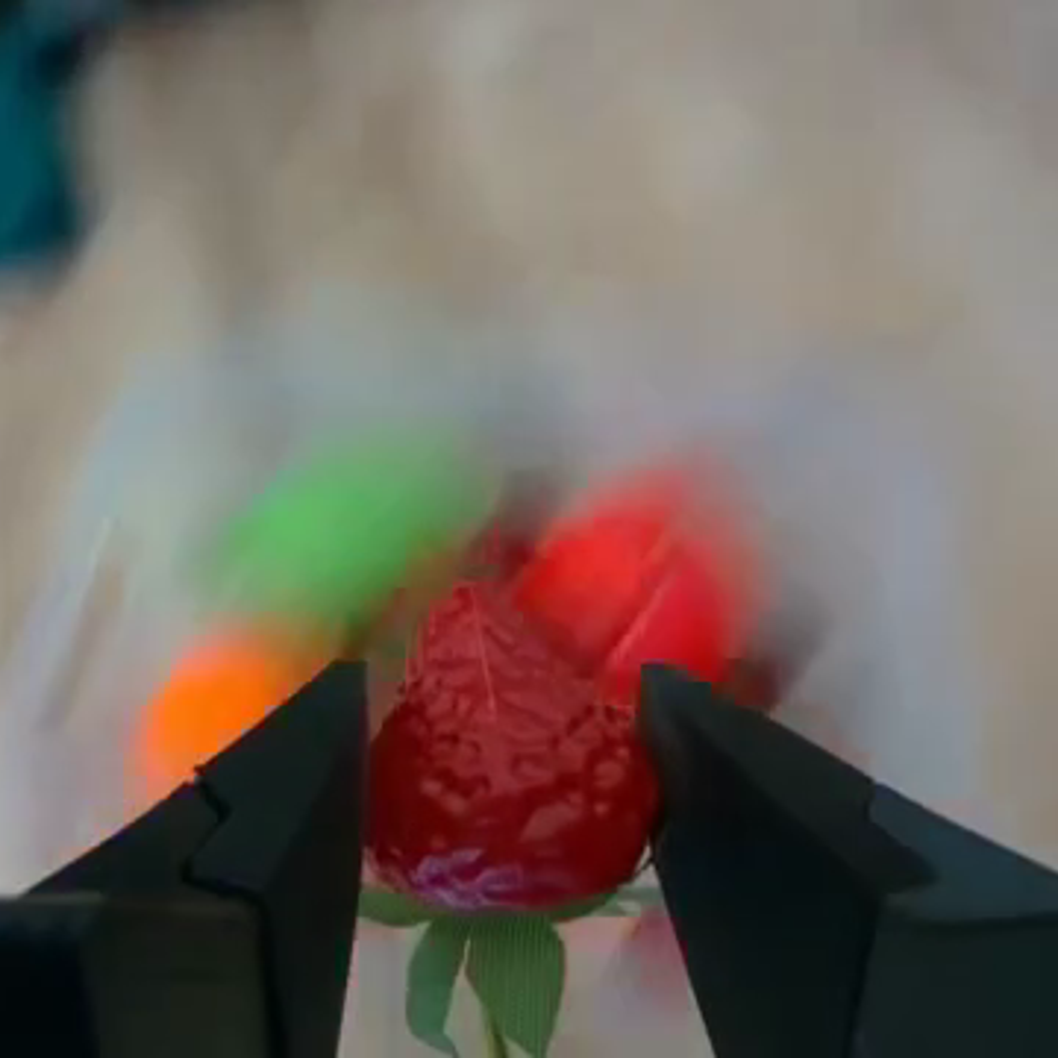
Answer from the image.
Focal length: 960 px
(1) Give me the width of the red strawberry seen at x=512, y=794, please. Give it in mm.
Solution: 28mm.
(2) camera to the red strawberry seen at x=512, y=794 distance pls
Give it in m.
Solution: 0.092m.
